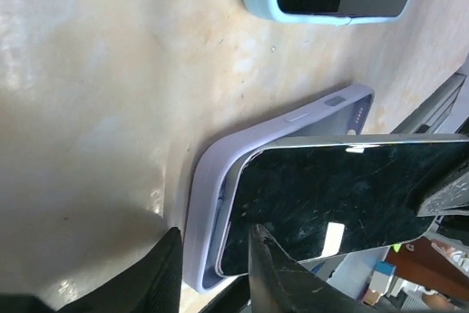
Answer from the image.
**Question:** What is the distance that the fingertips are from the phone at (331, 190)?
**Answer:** 2.5 in

